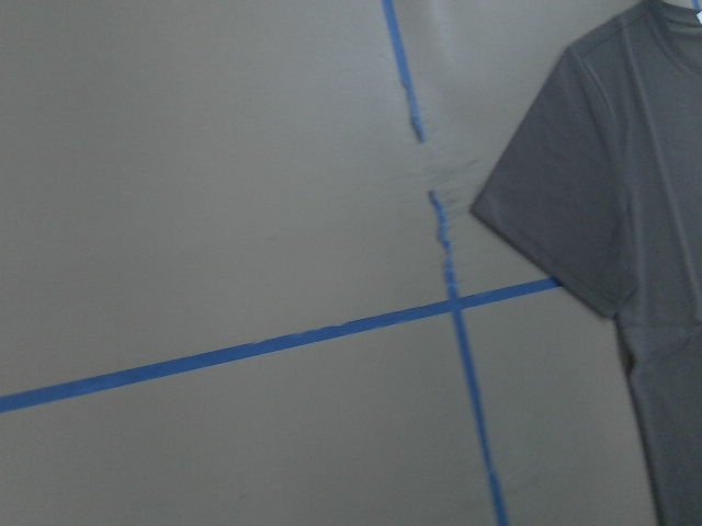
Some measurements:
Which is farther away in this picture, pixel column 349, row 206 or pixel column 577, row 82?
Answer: pixel column 577, row 82
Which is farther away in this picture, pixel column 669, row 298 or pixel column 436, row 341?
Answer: pixel column 669, row 298
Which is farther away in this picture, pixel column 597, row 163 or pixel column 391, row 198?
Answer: pixel column 597, row 163
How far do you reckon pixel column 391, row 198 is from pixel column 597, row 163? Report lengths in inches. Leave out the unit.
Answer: 8.8
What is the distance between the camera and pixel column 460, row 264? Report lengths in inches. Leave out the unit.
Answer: 17.3
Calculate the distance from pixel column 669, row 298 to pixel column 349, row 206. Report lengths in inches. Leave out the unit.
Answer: 13.2
